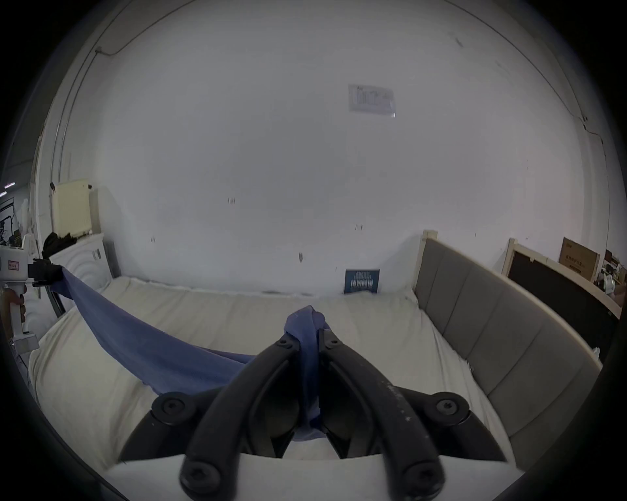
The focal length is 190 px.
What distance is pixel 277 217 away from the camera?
0.845 m

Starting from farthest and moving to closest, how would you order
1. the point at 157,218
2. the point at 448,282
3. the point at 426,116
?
the point at 157,218 > the point at 426,116 > the point at 448,282

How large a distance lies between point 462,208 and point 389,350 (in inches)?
33.10

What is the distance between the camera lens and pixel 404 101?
2.101 feet

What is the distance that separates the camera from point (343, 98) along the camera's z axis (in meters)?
0.661

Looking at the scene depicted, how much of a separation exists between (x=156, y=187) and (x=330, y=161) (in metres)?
1.017

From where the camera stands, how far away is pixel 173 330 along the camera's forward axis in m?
0.544

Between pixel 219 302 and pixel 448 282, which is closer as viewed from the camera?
pixel 448 282

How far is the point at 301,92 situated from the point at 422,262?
0.980m

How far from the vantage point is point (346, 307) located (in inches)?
30.87

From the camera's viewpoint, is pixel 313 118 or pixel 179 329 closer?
pixel 179 329

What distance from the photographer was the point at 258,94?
25.93 inches

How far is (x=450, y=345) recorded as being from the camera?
0.459 meters

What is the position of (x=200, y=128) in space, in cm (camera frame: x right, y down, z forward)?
(-58.8, -63.7, 70.8)

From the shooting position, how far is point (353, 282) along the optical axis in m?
0.929

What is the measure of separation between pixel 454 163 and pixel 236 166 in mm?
1105

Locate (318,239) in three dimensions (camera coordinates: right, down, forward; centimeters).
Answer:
(2.1, -5.6, 87.1)

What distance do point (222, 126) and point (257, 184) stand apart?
1.235ft

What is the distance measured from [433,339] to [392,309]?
0.246m

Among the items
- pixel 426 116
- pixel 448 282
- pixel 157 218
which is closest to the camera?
pixel 448 282

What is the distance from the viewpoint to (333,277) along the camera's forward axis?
924 mm

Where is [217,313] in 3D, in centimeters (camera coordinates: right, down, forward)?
(-41.6, 26.9, 69.9)

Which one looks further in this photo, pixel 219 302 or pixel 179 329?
pixel 219 302
